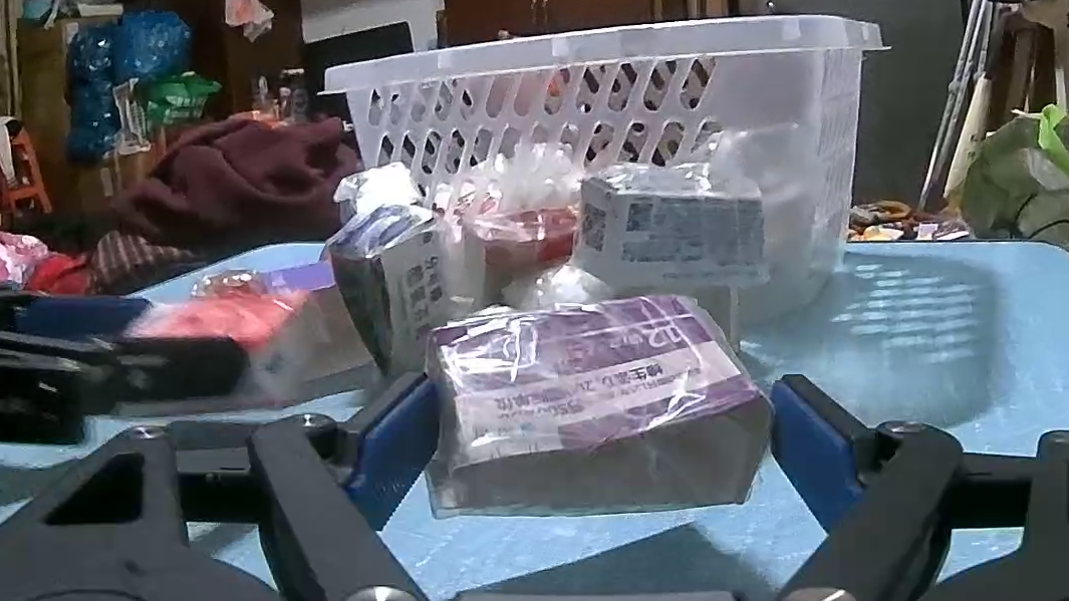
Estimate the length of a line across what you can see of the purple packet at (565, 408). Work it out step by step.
Real size ~ 5.8 cm
Endpoints: (440, 415), (766, 398)
Apparent size = sqrt((766 - 440)**2 + (415 - 398)**2) = 326 px
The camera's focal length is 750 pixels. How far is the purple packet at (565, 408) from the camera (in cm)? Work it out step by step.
Distance = focal length * real size / apparent size = 750 * 5.8 / 326 = 13.3 cm
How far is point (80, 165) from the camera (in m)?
2.924
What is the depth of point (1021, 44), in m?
1.538
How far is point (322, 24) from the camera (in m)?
3.457
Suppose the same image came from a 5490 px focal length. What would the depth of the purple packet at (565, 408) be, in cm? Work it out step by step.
Distance = focal length * real size / apparent size = 5490 * 5.8 / 326 = 97.7 cm
